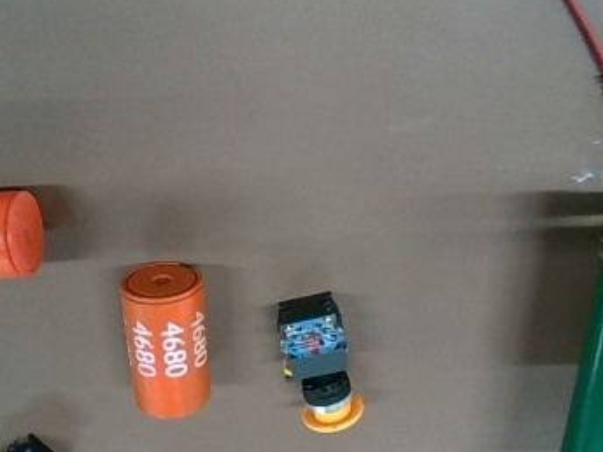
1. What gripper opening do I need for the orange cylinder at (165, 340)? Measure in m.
About 0.044m, judging by the image.
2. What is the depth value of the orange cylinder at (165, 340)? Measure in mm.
Estimated at 366mm.
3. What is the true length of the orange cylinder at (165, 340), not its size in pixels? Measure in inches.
It's about 3.5in long.
